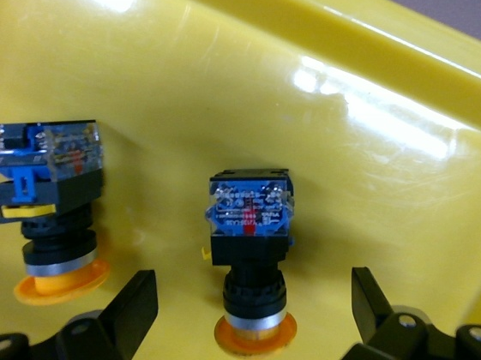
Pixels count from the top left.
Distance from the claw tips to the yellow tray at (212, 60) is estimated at 10.7 centimeters.
